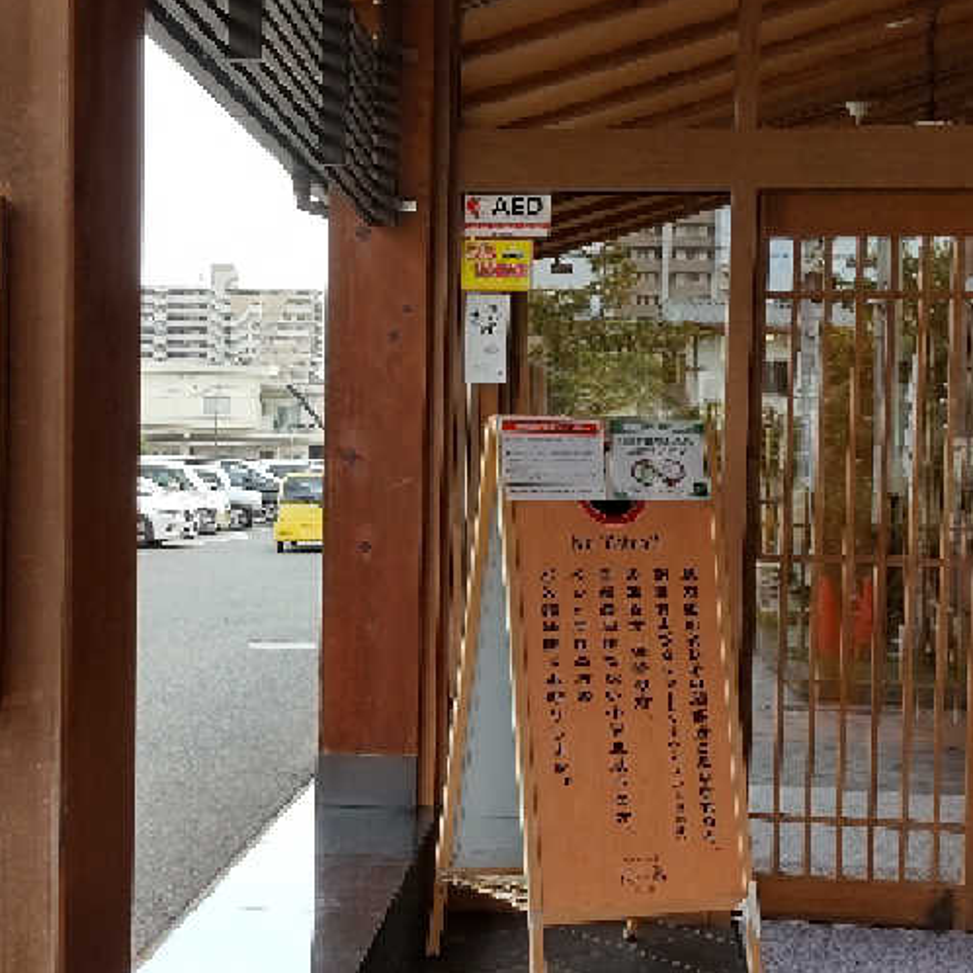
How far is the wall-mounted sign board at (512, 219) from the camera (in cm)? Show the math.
Endpoints: (463, 216), (551, 217)
Physical size: about 25.3 cm
Size in pixels = sqrt((551 - 463)^2 + (217 - 216)^2) = 88 px
Focal length: about 2120 px
Depth = focal length * physical size / size in pixels = 2120 * 25.3 / 88 = 609.5 cm
